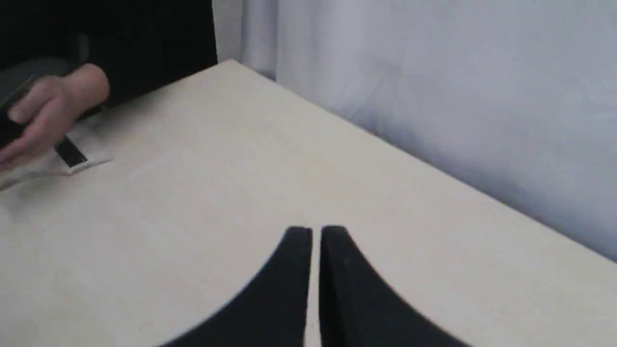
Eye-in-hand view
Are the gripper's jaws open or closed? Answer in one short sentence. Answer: The gripper is closed or nearly closed, with only a narrow gap between its jaws.
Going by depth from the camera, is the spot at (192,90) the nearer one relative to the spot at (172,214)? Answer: nope
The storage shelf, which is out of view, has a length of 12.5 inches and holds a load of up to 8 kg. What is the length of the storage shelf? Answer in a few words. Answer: 12.5 inches
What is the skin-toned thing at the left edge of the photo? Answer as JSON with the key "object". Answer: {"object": "hand"}
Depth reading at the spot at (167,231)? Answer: 59.7 cm
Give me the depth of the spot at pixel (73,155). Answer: 69.8 cm
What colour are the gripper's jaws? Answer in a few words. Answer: Black
